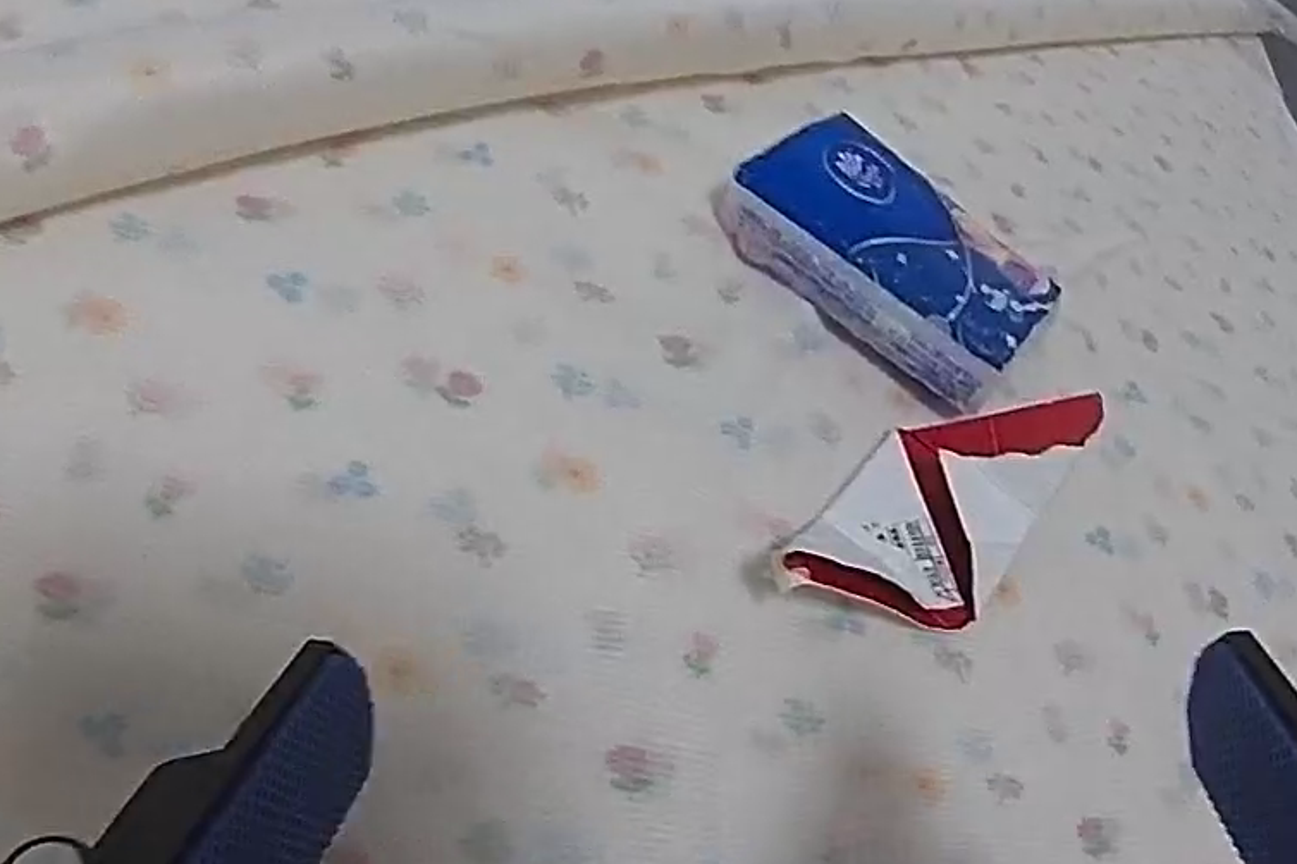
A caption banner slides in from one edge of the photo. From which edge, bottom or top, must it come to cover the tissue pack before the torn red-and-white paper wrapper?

Top.

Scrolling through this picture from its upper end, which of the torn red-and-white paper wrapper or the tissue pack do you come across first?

The tissue pack.

